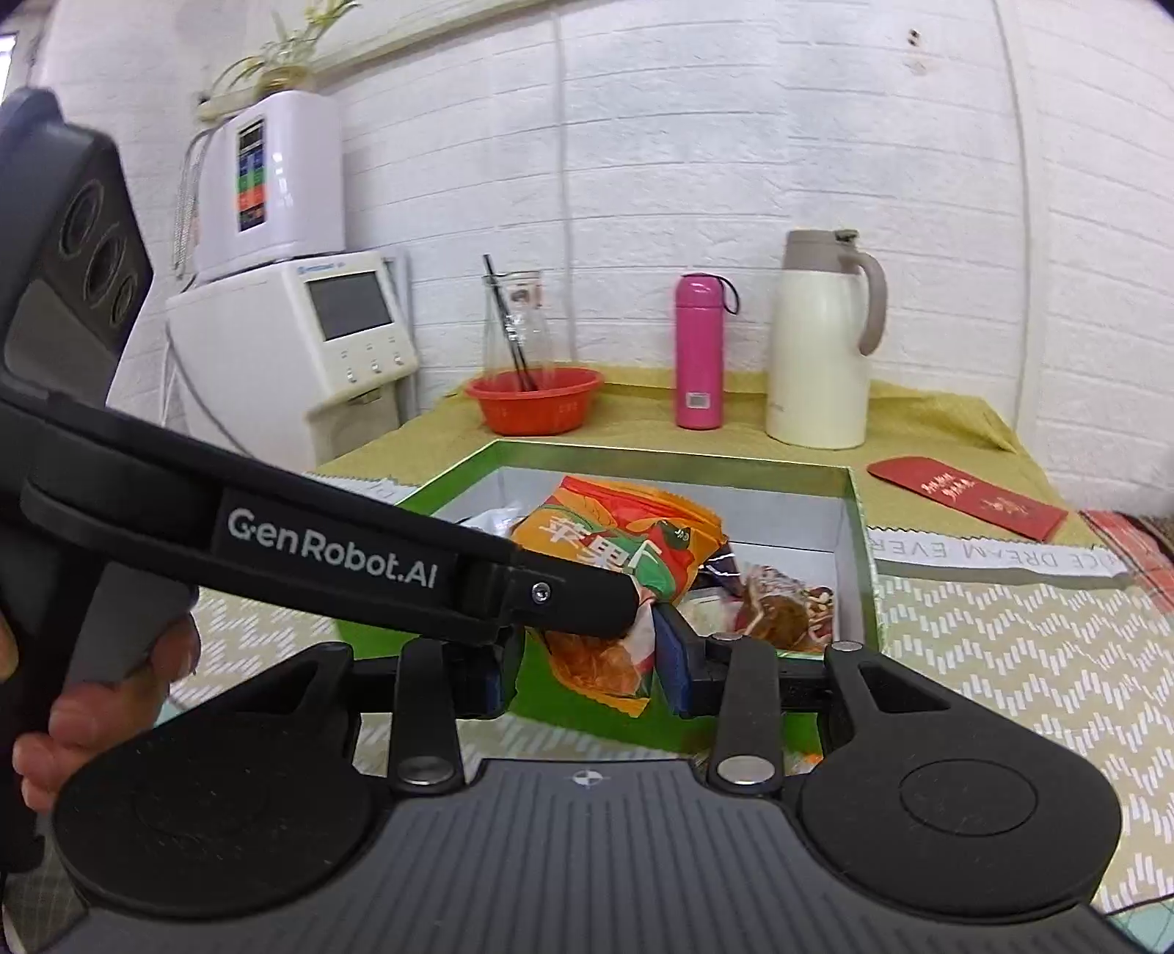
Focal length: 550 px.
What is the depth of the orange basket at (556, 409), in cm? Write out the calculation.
Physical size ≈ 14.1 cm
Edges: (481, 407), (591, 398)
Size in the image = sqrt((591 - 481)^2 + (407 - 398)^2) = 110 px
Distance from the camera = focal length * physical size / size in the image = 550 * 14.1 / 110 = 70.5 cm
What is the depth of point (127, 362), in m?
0.766
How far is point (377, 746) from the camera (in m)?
0.230
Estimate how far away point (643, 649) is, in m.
0.124
